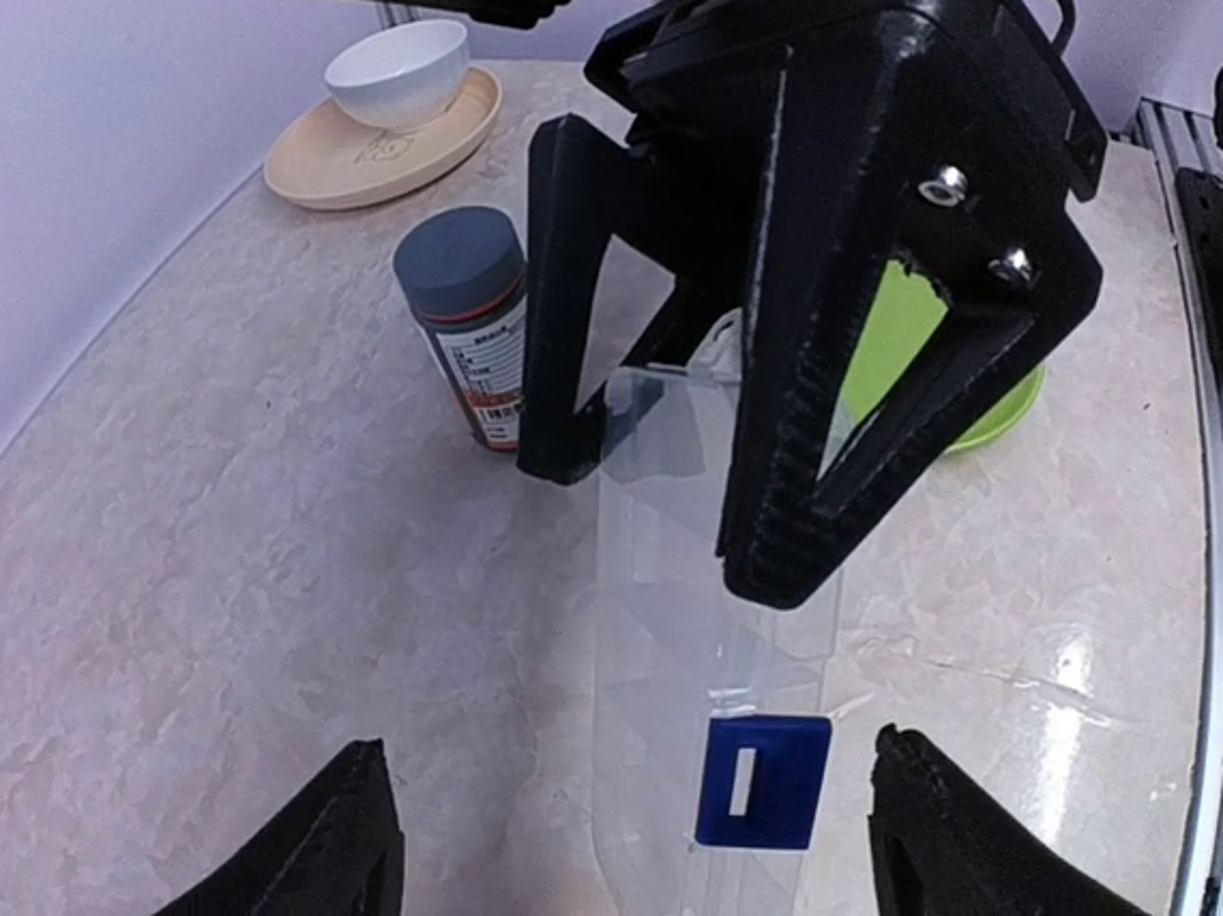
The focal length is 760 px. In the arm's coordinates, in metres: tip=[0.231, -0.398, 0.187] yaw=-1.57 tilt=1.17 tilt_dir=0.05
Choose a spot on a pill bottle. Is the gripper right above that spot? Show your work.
Pill bottle: pixel (462, 262)
Spot straight below the gripper: (700, 880)
Gap right in the picture ≈ -0.070 m
Gap up in the picture ≈ 0.206 m
Picture right, in the arm's axes = (cos(yaw), sin(yaw)) = (cos(-1.57), sin(-1.57)) = (0.001, -1.000)
Picture up, in the arm's axes = (-sin(yaw), cos(yaw)) = (1.000, 0.001)
Move = gap right × picture right + gap up × picture up = -0.070 × (0.001, -1.000) + 0.206 × (1.000, 0.001) = (0.206, 0.070) m
Goal = tip + move = (0.231, -0.398) + (0.206, 0.070) = (0.437, -0.328) m
Length of the move = √(0.206² + 0.070²) = 0.218 m
Lined up (within 0.02 m)? 0.218 ≥ 0.02, so no
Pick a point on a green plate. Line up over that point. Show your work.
Green plate: pixel (906, 314)
Spot straight below the gripper: (700, 880)
Gap right in the picture ≈ 0.126 m
Gap up in the picture ≈ 0.252 m
Picture right, in the arm's axes = (cos(yaw), sin(yaw)) = (cos(-1.57), sin(-1.57)) = (0.001, -1.000)
Picture up, in the arm's axes = (-sin(yaw), cos(yaw)) = (1.000, 0.001)
Move = gap right × picture right + gap up × picture up = 0.126 × (0.001, -1.000) + 0.252 × (1.000, 0.001) = (0.252, -0.126) m
Goal = tip + move = (0.231, -0.398) + (0.252, -0.126) = (0.483, -0.524) m
Length of the move = √(0.252² + (-0.126)²) = 0.282 m
Lined up to begin with (within 0.02 m)? 0.282 ≥ 0.02, so no
